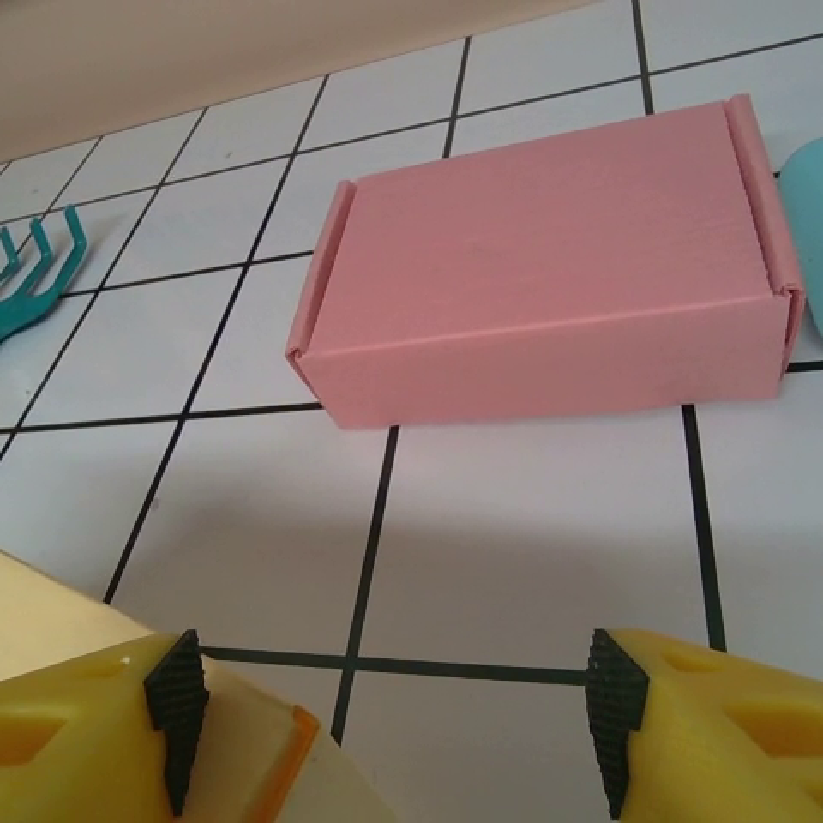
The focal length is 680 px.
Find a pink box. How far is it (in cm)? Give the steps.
Position in the image: (604, 270)
Endpoints: (288, 347), (789, 239)
Size in the image = √((789 − 288)² + (347 − 239)²) = 513 px
True size ≈ 15.5 cm
Depth = focal length × true size / size in the image = 680 × 15.5 / 513 = 20.5 cm
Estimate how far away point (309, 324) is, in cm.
23.9
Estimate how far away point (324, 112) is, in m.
0.433
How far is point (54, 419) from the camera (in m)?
0.324
